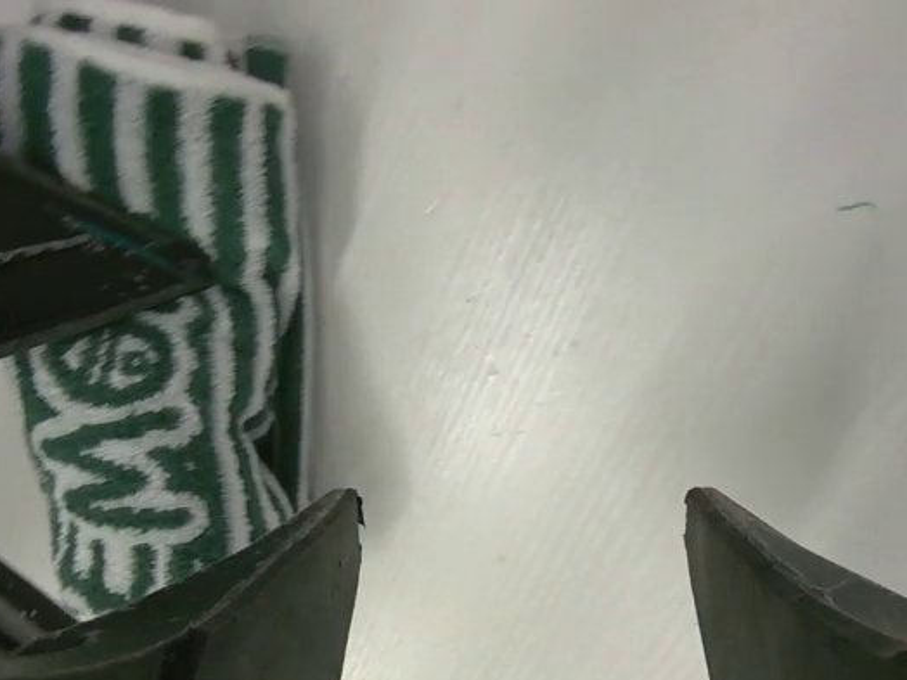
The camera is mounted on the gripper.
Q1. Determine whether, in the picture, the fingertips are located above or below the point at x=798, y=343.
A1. Below

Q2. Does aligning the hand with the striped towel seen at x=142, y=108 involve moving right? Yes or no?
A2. No

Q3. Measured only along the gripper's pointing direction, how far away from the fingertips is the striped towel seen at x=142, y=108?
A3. 11.6 centimetres

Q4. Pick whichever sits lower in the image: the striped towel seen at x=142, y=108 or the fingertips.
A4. The fingertips

